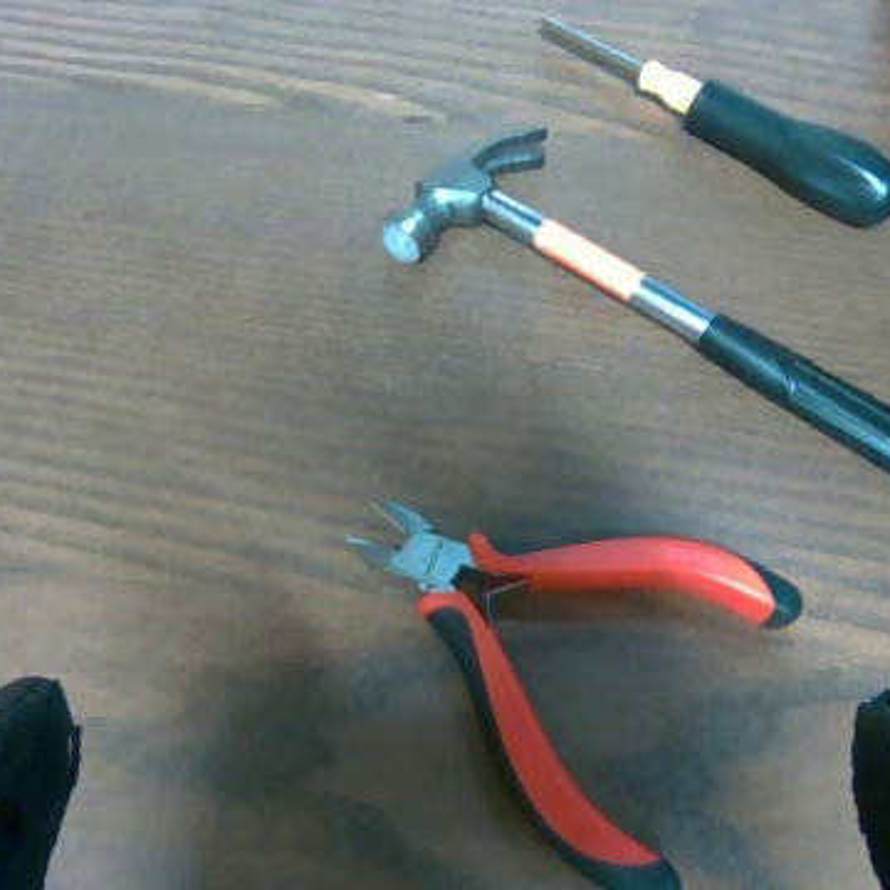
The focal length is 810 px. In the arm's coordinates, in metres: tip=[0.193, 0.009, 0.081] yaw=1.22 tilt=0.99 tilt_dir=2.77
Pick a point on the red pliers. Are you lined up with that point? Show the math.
Red pliers: pixel (458, 572)
Where the gripper would land, going straight down: (453, 816)
Gap right in the picture ≈ 0.000 m
Gap up in the picture ≈ 0.052 m
Picture right, in the arm's axes = (cos(yaw), sin(yaw)) = (cos(1.22), sin(1.22)) = (0.344, 0.939)
Picture up, in the arm's axes = (-sin(yaw), cos(yaw)) = (-0.939, 0.344)
Move = gap right × picture right + gap up × picture up = 0.000 × (0.344, 0.939) + 0.052 × (-0.939, 0.344) = (-0.049, 0.018) m
New position = tip + move = (0.193, 0.009) + (-0.049, 0.018) = (0.144, 0.027) m
Length of the move = √((-0.049)² + 0.018²) = 0.052 m
Lined up (within 0.02 m)? 0.052 ≥ 0.02, so no
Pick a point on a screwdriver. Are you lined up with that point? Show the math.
Screwdriver: pixel (826, 169)
Where the gripper would land, going straight down: (453, 816)
Gap right in the picture ≈ 0.117 m
Gap up in the picture ≈ 0.189 m
Picture right, in the arm's axes = (cos(yaw), sin(yaw)) = (cos(1.22), sin(1.22)) = (0.344, 0.939)
Picture up, in the arm's axes = (-sin(yaw), cos(yaw)) = (-0.939, 0.344)
Move = gap right × picture right + gap up × picture up = 0.117 × (0.344, 0.939) + 0.189 × (-0.939, 0.344) = (-0.137, 0.175) m
New position = tip + move = (0.193, 0.009) + (-0.137, 0.175) = (0.056, 0.184) m
Length of the move = √((-0.137)² + 0.175²) = 0.222 m
Lined up (within 0.02 m)? 0.222 ≥ 0.02, so no
